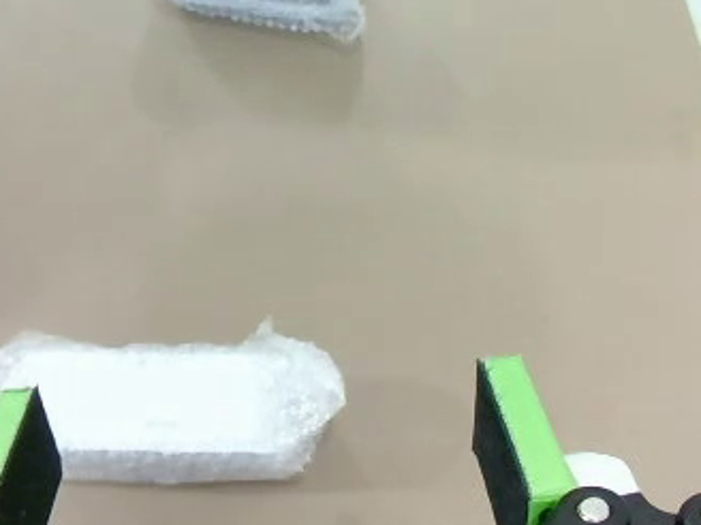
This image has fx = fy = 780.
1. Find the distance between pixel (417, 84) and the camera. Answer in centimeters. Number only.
52.2
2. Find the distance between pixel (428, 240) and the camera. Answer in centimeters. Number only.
47.5
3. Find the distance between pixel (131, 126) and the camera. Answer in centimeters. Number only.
50.6
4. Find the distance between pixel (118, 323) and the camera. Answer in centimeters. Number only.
44.9
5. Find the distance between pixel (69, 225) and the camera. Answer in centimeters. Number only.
47.5
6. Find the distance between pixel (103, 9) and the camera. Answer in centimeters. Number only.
55.0
